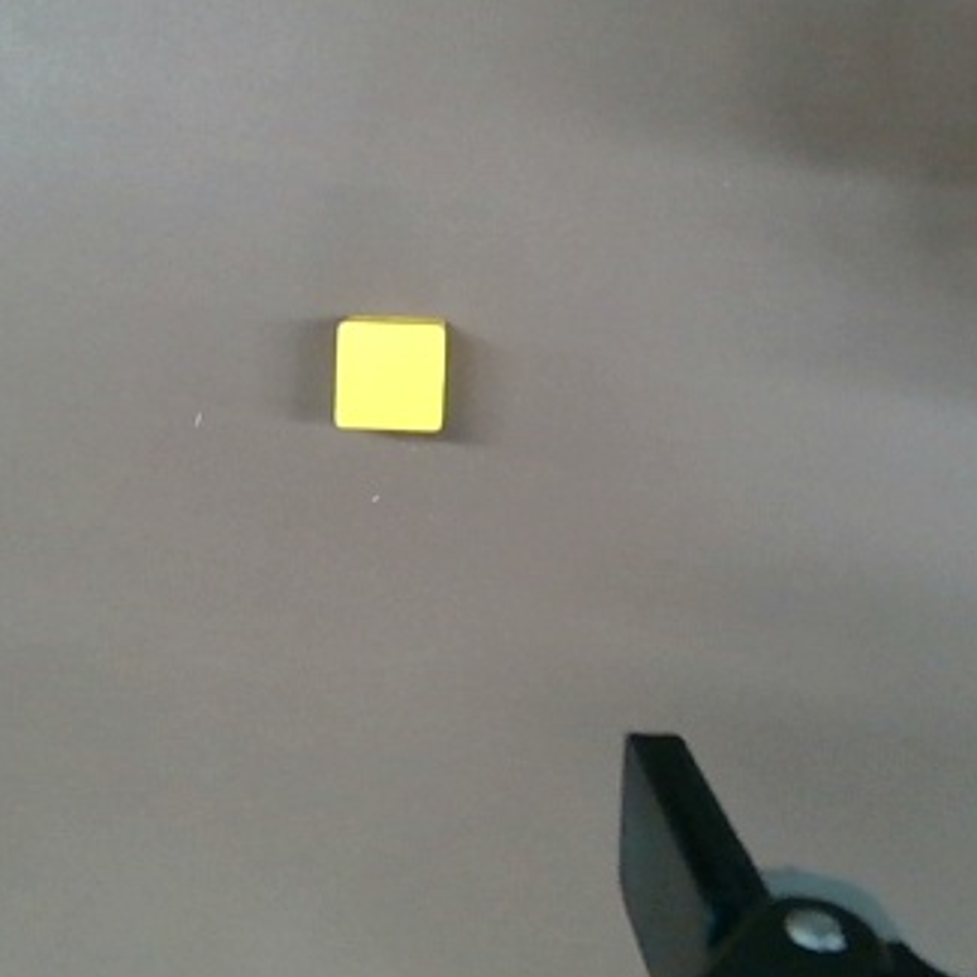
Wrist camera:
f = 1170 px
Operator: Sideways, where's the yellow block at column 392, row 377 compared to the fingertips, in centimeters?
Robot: 2.5 centimeters to the right
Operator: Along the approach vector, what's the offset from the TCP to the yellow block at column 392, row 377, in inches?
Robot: 14.6 inches
